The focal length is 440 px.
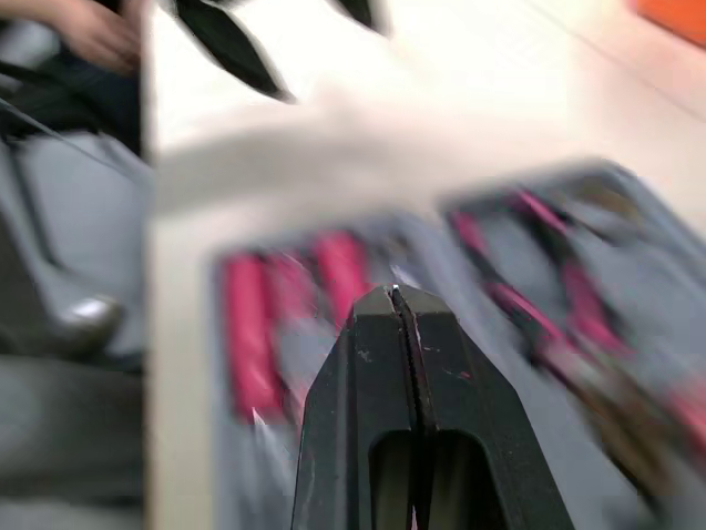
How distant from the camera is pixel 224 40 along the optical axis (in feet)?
0.703

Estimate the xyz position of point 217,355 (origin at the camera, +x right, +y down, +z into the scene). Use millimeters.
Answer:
(-63, 42, 201)

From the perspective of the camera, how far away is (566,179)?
9.97 inches

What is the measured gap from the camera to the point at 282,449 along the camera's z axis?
17.1cm

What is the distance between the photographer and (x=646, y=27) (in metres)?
0.397

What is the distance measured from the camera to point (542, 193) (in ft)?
0.806

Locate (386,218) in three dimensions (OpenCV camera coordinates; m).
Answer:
(0.018, -0.026, 0.241)

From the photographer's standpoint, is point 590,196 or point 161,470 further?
point 590,196

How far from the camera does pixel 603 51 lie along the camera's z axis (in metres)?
0.375

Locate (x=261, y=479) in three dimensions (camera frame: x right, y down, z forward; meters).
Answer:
(-0.035, 0.083, 0.167)

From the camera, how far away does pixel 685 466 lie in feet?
0.516

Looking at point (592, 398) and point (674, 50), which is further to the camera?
point (674, 50)

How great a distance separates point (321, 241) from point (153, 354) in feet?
0.336

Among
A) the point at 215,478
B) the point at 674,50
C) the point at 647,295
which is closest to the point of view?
the point at 215,478

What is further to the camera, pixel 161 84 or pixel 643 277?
pixel 161 84

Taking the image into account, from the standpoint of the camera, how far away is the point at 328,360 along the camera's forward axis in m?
0.070

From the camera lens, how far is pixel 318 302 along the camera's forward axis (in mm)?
213

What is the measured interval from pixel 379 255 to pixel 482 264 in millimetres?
52

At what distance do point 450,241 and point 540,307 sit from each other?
0.183 ft

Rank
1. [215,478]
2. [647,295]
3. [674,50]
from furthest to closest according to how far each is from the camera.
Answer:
[674,50], [647,295], [215,478]

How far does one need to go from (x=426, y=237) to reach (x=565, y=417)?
4.14 inches

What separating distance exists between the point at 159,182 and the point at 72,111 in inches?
27.75

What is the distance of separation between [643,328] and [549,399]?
5.8cm
